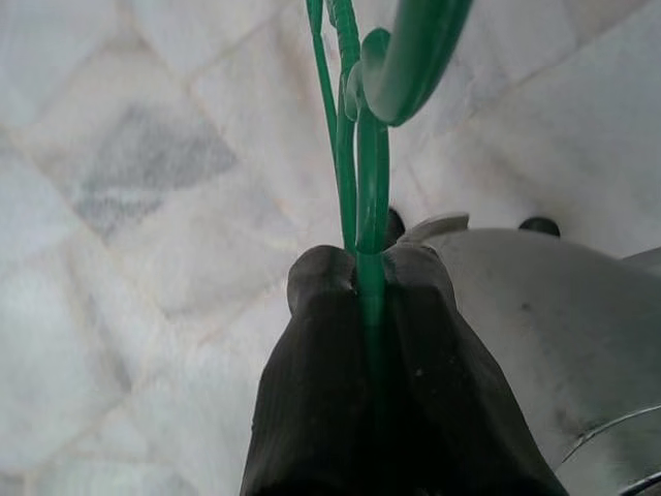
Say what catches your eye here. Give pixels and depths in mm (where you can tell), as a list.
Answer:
- marble floor (125, 259): 628 mm
- green hanger (360, 155)

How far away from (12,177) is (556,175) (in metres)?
0.81

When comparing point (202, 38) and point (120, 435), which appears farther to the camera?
point (120, 435)

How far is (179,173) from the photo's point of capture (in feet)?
1.99

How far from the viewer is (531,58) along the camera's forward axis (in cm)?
57.7

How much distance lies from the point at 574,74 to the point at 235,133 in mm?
488

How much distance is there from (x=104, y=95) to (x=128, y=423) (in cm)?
51.1

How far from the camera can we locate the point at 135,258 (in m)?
0.63

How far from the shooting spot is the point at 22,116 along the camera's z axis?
603 mm

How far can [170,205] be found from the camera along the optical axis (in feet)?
2.01

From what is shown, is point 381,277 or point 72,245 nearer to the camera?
point 381,277

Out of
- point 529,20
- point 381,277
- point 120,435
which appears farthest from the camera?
point 120,435

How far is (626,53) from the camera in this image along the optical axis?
0.57 meters

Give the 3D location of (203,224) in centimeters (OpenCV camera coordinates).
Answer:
(-19.2, -3.5, 61.5)

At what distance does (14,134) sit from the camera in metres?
0.61

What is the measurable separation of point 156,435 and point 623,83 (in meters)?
0.88

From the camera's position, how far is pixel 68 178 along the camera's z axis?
0.61m

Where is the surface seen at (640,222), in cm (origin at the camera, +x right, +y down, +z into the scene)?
(45.2, -3.8, 60.2)
